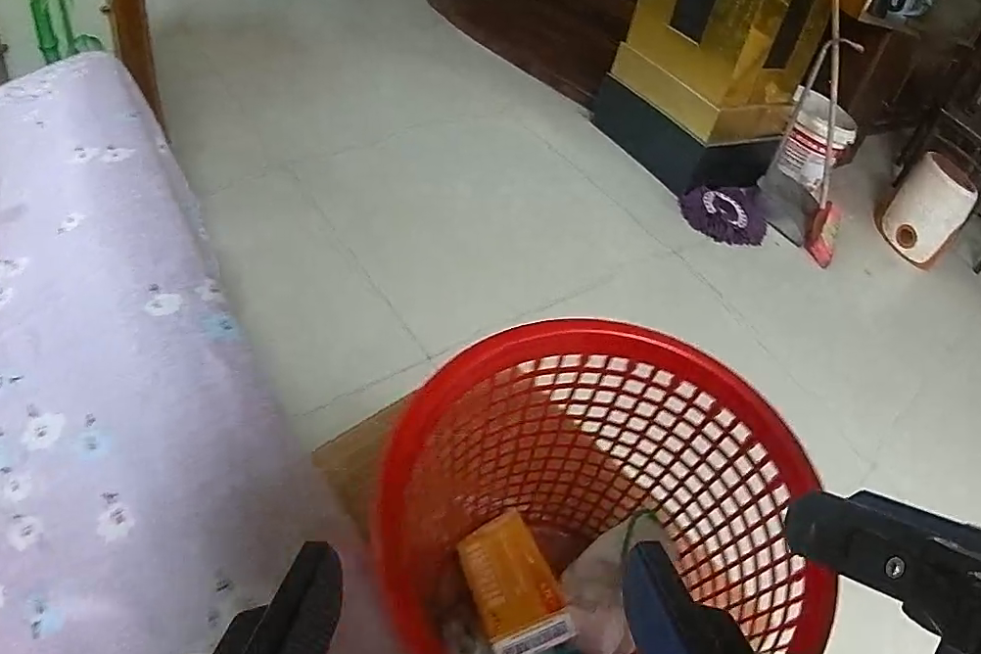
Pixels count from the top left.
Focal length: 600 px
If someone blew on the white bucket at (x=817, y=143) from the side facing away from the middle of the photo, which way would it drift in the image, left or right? Left
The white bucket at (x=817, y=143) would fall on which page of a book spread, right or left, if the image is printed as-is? Right
